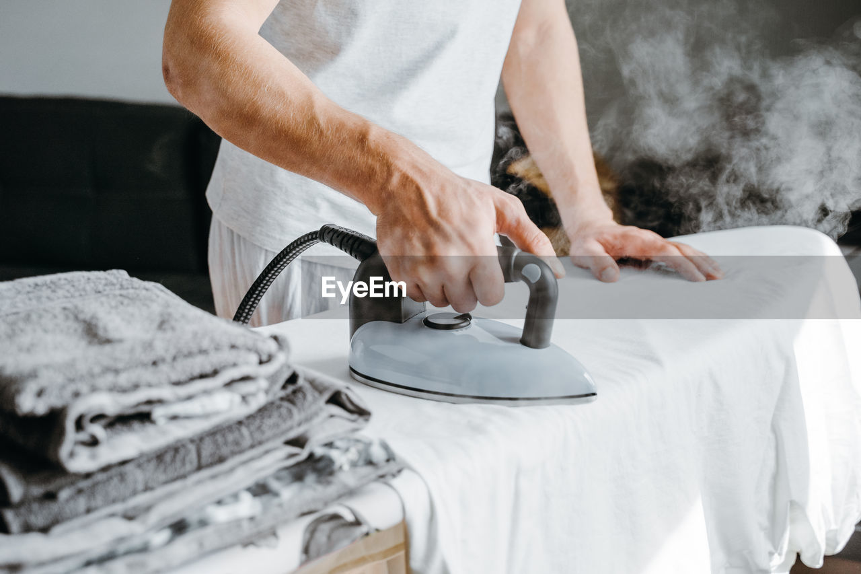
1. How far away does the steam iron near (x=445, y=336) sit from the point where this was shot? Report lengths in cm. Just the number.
91.7
